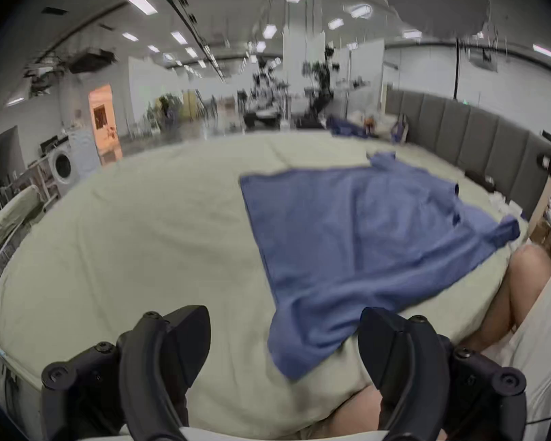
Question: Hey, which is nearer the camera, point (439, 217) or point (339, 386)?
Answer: point (339, 386)

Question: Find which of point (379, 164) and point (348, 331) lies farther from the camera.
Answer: point (379, 164)

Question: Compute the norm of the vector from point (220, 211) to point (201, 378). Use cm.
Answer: 27.1

